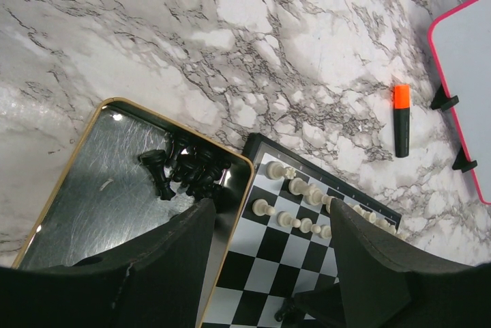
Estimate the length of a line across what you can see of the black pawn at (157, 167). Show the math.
Real size ≈ 4.0 cm
Opposite edges: (149, 151), (172, 196)
Size in the image = √((172 - 149)² + (196 - 151)²) = 51 px
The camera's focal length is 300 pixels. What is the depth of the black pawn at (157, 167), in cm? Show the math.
Distance from the camera = focal length · real size / size in the image = 300 · 4.0 / 51 = 23.5 cm
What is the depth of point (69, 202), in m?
0.202
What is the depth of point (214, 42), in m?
0.258
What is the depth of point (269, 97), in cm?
29.8
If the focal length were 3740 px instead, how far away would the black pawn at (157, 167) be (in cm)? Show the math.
Distance from the camera = focal length · real size / size in the image = 3740 · 4.0 / 51 = 293.3 cm
